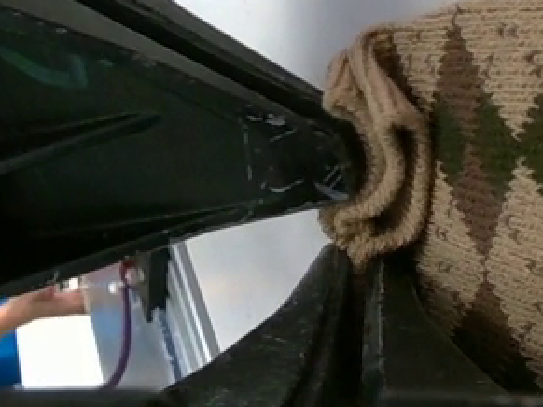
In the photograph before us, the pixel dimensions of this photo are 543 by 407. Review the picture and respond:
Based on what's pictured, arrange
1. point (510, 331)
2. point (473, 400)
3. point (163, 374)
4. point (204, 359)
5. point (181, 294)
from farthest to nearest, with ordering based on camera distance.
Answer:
1. point (163, 374)
2. point (181, 294)
3. point (204, 359)
4. point (510, 331)
5. point (473, 400)

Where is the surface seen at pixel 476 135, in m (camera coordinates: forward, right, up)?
(0.107, 0.031, 0.010)

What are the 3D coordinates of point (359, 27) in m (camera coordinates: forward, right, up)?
(0.163, 0.020, 0.040)

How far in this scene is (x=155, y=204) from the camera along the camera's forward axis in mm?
142

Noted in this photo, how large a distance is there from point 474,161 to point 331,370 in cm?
4.2

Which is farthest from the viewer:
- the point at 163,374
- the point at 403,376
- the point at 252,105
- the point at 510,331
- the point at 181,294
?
the point at 163,374

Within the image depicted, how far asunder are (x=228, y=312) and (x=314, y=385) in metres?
0.237

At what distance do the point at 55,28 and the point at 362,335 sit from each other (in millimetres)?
70

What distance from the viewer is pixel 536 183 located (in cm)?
9.5

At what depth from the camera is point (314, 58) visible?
0.190m

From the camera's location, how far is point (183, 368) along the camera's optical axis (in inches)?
16.47

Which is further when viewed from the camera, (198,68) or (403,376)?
(198,68)

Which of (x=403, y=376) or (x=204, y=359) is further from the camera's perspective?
(x=204, y=359)

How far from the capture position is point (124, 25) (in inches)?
5.23

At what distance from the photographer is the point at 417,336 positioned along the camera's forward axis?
0.094 m

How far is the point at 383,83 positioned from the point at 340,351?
0.178 ft

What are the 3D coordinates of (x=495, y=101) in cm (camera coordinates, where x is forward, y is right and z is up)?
(10.2, 3.2, 1.5)

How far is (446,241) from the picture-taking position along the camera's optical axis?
4.70 inches

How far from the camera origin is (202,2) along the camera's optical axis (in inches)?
11.55

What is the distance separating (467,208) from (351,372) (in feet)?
0.132

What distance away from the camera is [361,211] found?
13.3 centimetres

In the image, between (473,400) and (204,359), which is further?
(204,359)

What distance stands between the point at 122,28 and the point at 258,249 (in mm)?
144
